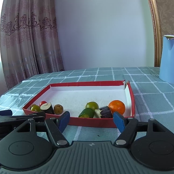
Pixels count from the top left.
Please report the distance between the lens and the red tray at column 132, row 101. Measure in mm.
around 241 mm
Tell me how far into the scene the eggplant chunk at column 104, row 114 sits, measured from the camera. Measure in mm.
around 212 mm
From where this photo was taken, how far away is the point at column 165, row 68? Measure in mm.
around 366 mm
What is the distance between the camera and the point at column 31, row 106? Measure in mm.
around 271 mm
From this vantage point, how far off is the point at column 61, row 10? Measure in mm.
around 1073 mm
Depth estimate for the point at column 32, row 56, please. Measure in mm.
around 957 mm
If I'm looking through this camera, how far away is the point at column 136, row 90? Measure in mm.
around 340 mm
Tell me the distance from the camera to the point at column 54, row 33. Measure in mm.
around 1240 mm
